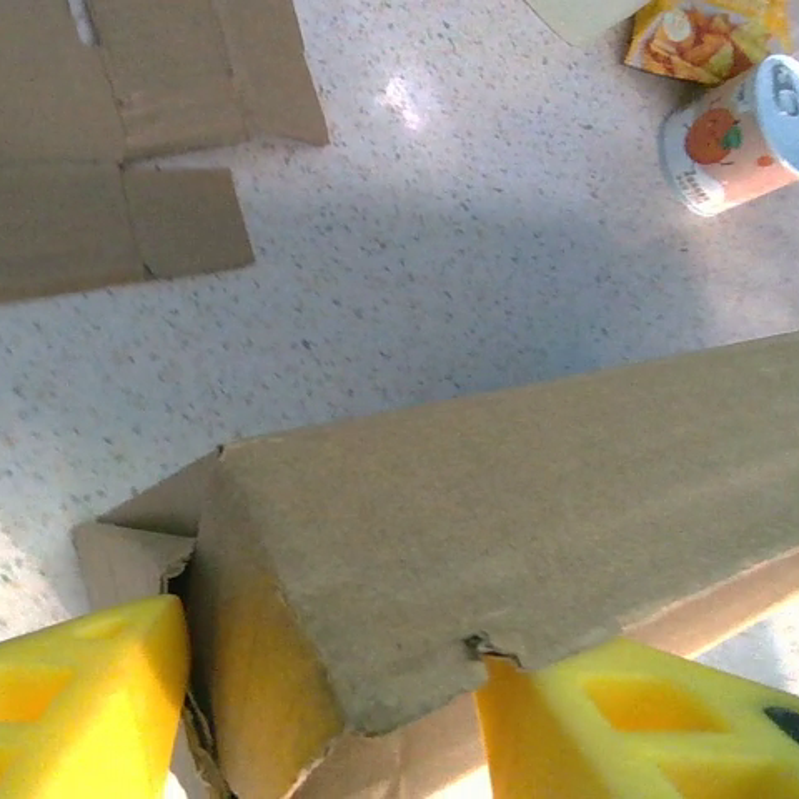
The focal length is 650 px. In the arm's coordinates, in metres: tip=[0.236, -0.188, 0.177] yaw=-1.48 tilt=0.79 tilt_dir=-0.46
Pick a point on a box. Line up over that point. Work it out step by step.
Box: pixel (656, 500)
Spot straight below the gripper: (326, 636)
Gap right in the image ≈ 0.049 m
Gap up in the image ≈ 0.021 m
Image right, in the arm's axes = (cos(yaw), sin(yaw)) = (cos(-1.48), sin(-1.48)) = (0.091, -0.996)
Image up, in the arm's axes = (-sin(yaw), cos(yaw)) = (0.996, 0.091)
Move = gap right × image right + gap up × image up = 0.049 × (0.091, -0.996) + 0.021 × (0.996, 0.091) = (0.025, -0.047) m
Goal = tip + move = (0.236, -0.188) + (0.025, -0.047) = (0.261, -0.235) m
Distance to move = √(0.025² + (-0.047)²) = 0.053 m
Lined up before the move (within 0.02 m)? 0.053 ≥ 0.02, so no
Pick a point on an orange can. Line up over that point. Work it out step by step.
Orange can: pixel (753, 137)
Spot straight below the gripper: (326, 636)
Gap right in the image ≈ 0.327 m
Gap up in the image ≈ 0.233 m
Image right, in the arm's axes = (cos(yaw), sin(yaw)) = (cos(-1.48), sin(-1.48)) = (0.091, -0.996)
Image up, in the arm's axes = (-sin(yaw), cos(yaw)) = (0.996, 0.091)
Move = gap right × image right + gap up × image up = 0.327 × (0.091, -0.996) + 0.233 × (0.996, 0.091) = (0.262, -0.304) m
Goal = tip + move = (0.236, -0.188) + (0.262, -0.304) = (0.498, -0.492) m
Distance to move = √(0.262² + (-0.304)²) = 0.401 m
Lined up before the move (within 0.02 m)? 0.401 ≥ 0.02, so no
